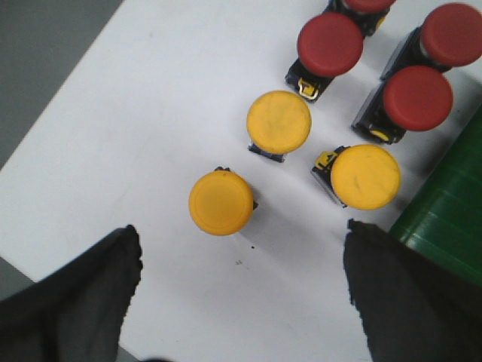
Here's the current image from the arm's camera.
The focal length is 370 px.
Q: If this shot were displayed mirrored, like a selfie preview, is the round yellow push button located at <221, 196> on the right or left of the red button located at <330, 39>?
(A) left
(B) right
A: B
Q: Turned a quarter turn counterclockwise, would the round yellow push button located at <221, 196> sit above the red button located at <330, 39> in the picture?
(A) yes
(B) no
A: B
